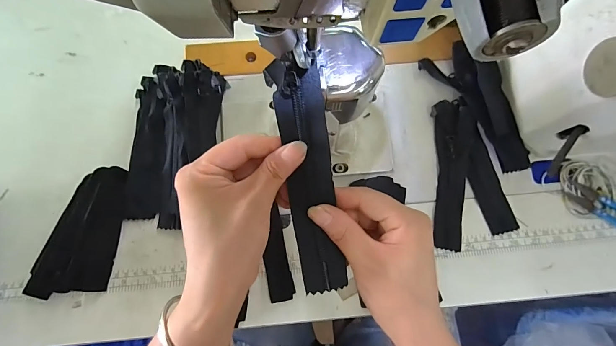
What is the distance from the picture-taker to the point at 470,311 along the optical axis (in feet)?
1.919

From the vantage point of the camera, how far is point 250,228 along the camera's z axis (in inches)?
8.33

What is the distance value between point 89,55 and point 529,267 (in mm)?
611

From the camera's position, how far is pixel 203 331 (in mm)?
208

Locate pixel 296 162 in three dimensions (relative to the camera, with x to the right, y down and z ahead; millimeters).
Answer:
(-8, -7, 225)

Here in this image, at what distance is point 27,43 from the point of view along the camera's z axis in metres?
0.439

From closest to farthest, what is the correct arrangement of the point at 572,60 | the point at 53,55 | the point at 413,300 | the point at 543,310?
the point at 413,300 → the point at 572,60 → the point at 53,55 → the point at 543,310

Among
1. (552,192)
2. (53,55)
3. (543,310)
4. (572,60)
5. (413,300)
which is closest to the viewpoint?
(413,300)

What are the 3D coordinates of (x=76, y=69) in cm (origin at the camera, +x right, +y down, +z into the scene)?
(-31.3, -14.0, 43.5)

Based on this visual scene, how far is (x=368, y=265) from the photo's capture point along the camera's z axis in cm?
21.9

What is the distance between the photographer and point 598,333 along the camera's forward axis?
19.23 inches

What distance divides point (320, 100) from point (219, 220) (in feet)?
0.336

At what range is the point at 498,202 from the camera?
0.374m

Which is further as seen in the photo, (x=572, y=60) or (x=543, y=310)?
(x=543, y=310)

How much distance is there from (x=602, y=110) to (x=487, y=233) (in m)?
0.158

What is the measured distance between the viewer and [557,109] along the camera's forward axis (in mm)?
325

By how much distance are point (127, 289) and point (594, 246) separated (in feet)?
1.705

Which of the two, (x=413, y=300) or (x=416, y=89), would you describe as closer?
(x=413, y=300)

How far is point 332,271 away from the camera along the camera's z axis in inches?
9.14

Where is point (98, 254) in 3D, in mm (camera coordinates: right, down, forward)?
(-224, 87, 344)

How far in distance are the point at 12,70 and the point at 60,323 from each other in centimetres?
33.5

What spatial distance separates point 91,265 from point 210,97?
219 mm

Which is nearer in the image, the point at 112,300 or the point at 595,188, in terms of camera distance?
the point at 112,300
